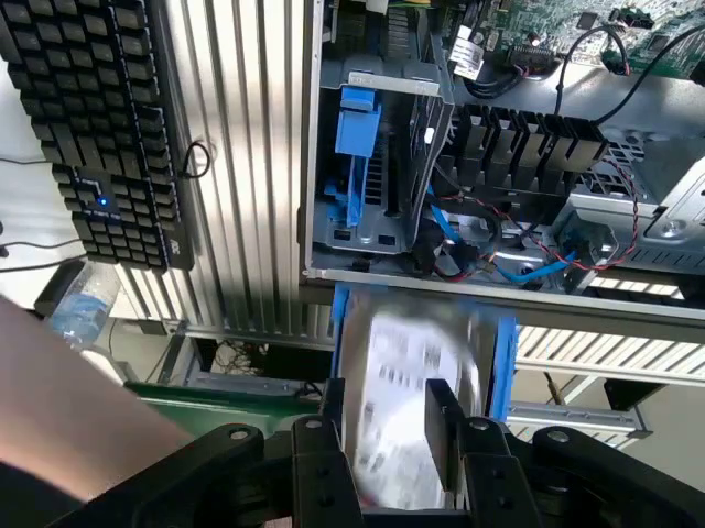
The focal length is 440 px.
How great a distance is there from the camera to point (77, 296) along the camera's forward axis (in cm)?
65.9

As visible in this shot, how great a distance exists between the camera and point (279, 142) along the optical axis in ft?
1.394

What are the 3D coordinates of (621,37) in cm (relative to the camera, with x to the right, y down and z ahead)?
(20.0, -17.2, 31.8)

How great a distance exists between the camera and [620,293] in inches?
14.31

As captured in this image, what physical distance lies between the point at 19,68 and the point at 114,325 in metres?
1.702

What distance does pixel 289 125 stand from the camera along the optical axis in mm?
410

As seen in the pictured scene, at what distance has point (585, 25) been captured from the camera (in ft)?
1.022

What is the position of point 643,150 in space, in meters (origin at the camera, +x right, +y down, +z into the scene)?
(0.243, -0.099, 0.357)

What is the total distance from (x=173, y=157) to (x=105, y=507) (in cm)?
40.5

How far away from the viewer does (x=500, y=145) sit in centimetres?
30.7

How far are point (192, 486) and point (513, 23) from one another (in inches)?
13.97

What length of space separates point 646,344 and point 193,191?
677 mm

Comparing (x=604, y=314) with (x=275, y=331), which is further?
(x=275, y=331)

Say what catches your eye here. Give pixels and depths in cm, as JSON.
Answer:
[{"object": "blue plastic carrier", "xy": [358, 125], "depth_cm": 23.6}]

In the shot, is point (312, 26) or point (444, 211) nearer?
point (312, 26)

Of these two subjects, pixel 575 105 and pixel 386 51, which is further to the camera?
pixel 575 105

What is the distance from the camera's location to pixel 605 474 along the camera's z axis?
0.090 m

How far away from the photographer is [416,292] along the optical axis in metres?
0.312
